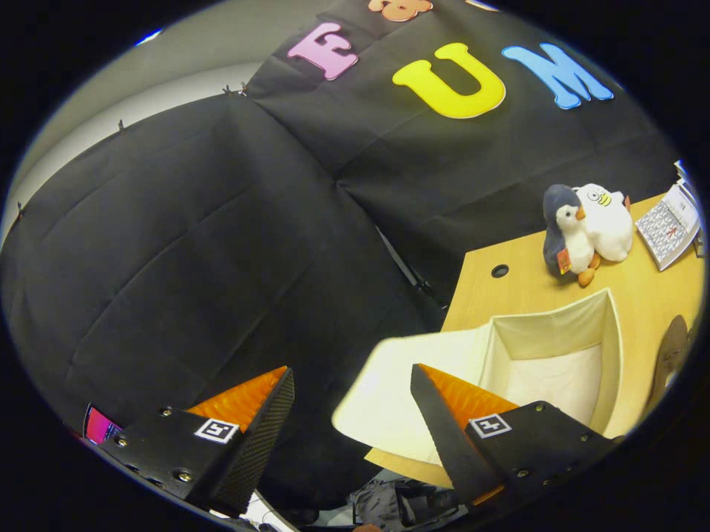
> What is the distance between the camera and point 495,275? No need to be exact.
The picture puts point 495,275 at a depth of 0.61 m.
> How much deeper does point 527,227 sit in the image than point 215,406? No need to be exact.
From the viewpoint, point 527,227 is farther than point 215,406 by approximately 0.60 m.
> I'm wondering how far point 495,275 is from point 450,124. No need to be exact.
Between point 450,124 and point 495,275, the distance is 0.54 m.
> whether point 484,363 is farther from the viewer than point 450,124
no
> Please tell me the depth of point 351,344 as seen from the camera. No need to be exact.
The depth at point 351,344 is 0.78 m.
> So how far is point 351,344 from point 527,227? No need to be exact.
The distance separating point 351,344 and point 527,227 is roughly 0.77 m.
